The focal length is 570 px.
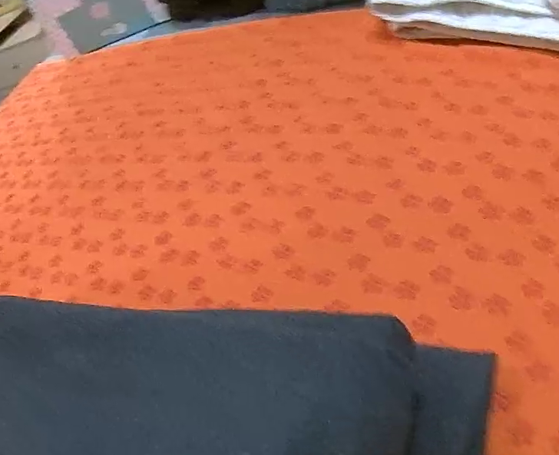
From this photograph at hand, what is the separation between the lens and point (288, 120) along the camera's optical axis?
41.1 cm

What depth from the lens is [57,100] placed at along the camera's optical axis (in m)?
0.619

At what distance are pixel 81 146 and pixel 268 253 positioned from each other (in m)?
0.272

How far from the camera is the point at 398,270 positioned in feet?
0.947

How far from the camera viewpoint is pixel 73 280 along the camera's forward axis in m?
0.386

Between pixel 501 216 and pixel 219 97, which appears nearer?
pixel 501 216

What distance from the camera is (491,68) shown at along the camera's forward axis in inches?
14.85

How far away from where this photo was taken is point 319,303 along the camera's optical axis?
0.957 ft

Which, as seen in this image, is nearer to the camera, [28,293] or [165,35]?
[28,293]

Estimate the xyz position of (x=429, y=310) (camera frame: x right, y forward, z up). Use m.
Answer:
(0.072, 0.266, -0.039)

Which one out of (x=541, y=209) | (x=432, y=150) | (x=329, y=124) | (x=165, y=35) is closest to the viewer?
(x=541, y=209)

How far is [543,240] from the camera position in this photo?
27.2 centimetres

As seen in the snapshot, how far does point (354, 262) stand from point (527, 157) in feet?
0.398

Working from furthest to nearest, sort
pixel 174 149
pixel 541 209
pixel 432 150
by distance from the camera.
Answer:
pixel 174 149, pixel 432 150, pixel 541 209

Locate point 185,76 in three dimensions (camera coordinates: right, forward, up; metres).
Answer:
(-0.088, 0.523, 0.145)

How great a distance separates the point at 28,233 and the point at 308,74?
261 millimetres

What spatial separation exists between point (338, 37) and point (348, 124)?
12.8 centimetres

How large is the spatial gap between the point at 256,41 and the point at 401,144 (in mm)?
228

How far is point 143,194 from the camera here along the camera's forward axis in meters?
0.415

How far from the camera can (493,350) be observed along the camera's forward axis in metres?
0.240

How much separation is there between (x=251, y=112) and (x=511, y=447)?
312 mm

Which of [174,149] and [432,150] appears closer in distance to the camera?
[432,150]

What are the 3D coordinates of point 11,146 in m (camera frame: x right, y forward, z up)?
(-0.296, 0.588, 0.102)
